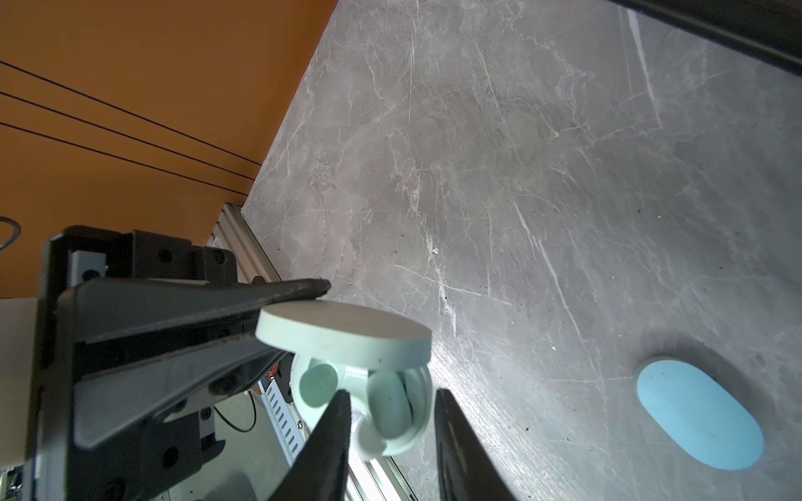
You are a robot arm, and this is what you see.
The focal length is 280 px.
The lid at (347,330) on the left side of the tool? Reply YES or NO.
YES
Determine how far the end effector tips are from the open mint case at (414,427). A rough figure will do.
The open mint case at (414,427) is located 2 cm from the end effector's fingertips.
